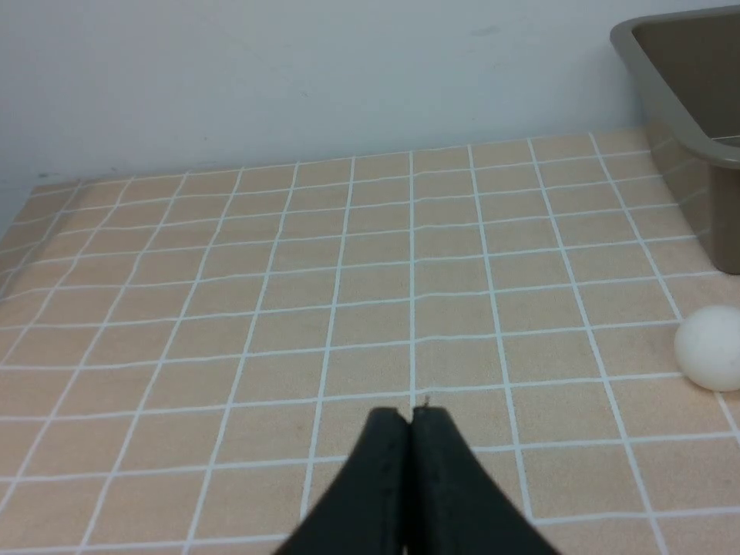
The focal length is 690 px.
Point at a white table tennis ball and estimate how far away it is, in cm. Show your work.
Position in the image: (721, 341)
Endpoints: (721, 306), (721, 391)
Size in pixels = 391 − 306 = 85 px
True size ≈ 3.9 cm
Distance = focal length × true size / size in pixels = 690 × 3.9 / 85 = 31.7 cm
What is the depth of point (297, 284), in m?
0.44
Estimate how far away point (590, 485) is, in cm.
29.8
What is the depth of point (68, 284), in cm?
47.0
